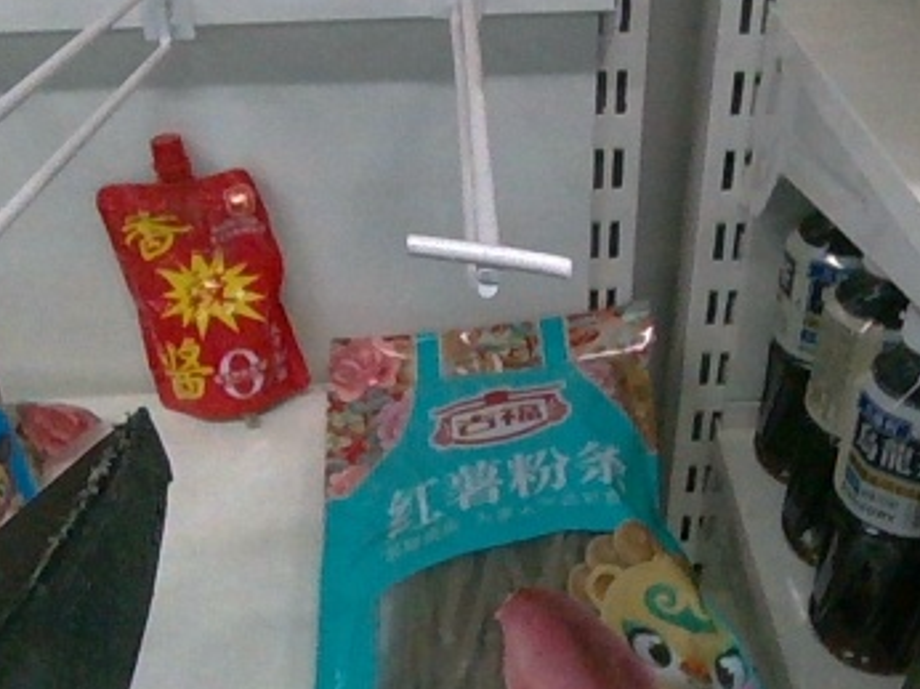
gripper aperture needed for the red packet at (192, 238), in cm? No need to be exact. Somewhere near 9 cm.
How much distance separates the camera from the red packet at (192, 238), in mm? I'd say 606 mm.
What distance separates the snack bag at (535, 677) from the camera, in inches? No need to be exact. 17 in, roughly.
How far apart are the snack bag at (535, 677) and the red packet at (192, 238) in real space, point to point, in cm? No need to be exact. Around 31 cm.
